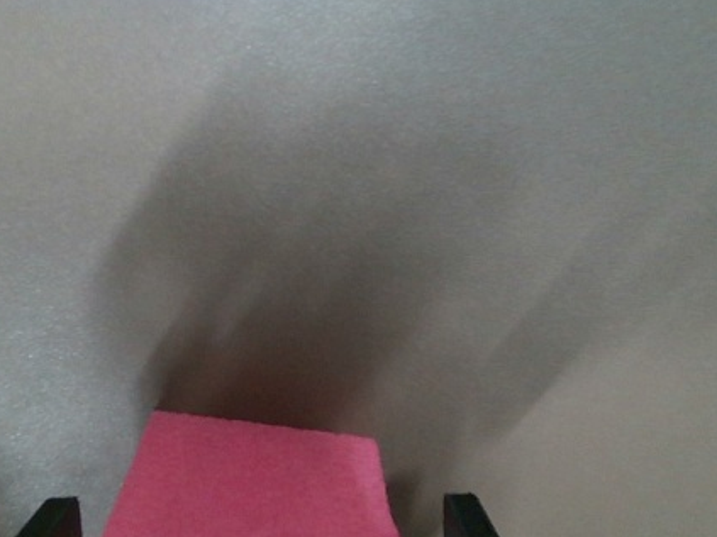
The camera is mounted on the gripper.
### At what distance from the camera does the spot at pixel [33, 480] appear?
about 17.1 cm

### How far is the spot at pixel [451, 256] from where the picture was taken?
about 16.6 cm

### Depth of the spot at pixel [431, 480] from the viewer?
about 18.2 cm

